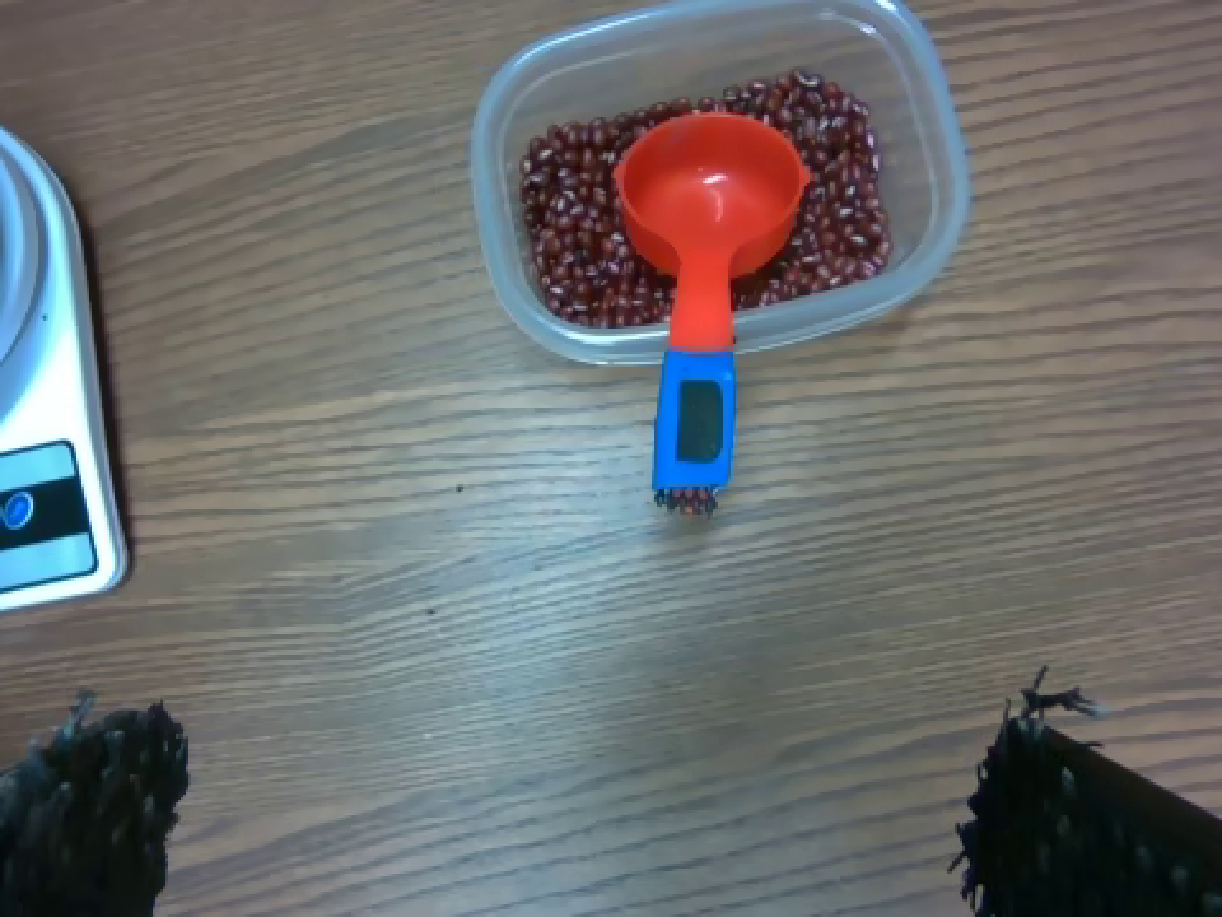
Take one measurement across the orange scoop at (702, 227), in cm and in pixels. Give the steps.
True span ≈ 6.0 cm
Edges: (620, 186), (767, 261)
Span in the image = √((767 - 620)² + (261 - 186)²) = 165 px
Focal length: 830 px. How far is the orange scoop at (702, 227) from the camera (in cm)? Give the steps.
Distance = focal length × true span / span in the image = 830 × 6.0 / 165 = 30.2 cm
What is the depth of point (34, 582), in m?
0.33
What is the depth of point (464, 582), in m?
0.34
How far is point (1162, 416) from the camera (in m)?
0.32
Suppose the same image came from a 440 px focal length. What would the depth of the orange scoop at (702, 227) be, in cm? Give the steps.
Distance = focal length × true span / span in the image = 440 × 6.0 / 165 = 16.0 cm
